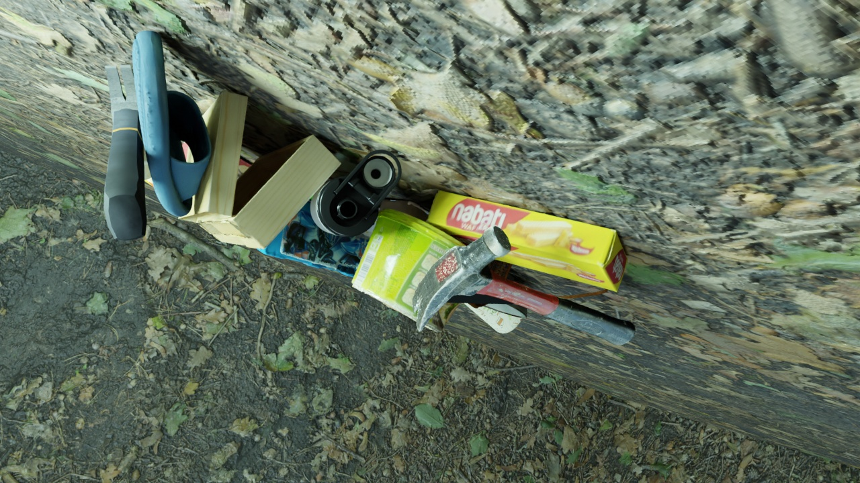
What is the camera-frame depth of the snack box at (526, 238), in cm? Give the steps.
Edge pixels: (428, 212), (625, 264)
Real size across the view: about 21.8 cm
Apparent size = sqrt((625 - 428)^2 + (264 - 212)^2) = 204 px
Focal length: about 620 px
Depth = focal length * real size / apparent size = 620 * 21.8 / 204 = 66.3 cm
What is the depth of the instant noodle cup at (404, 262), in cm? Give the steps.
Edge pixels: (359, 261), (456, 306)
Real size across the view: about 12.3 cm
Apparent size = sqrt((456 - 359)^2 + (306 - 261)^2) = 107 px
Depth = focal length * real size / apparent size = 620 * 12.3 / 107 = 71.3 cm
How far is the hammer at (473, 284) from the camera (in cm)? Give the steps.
Edge pixels: (413, 308), (633, 325)
Real size across the view: about 24.4 cm
Apparent size = sqrt((633 - 413)^2 + (325 - 308)^2) = 221 px
Depth = focal length * real size / apparent size = 620 * 24.4 / 221 = 68.5 cm
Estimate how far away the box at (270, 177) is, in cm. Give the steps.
Edge pixels: (203, 114), (324, 183)
Real size across the view: about 16.2 cm
Apparent size = sqrt((324 - 203)^2 + (183 - 114)^2) = 139 px
Depth = focal length * real size / apparent size = 620 * 16.2 / 139 = 72.3 cm
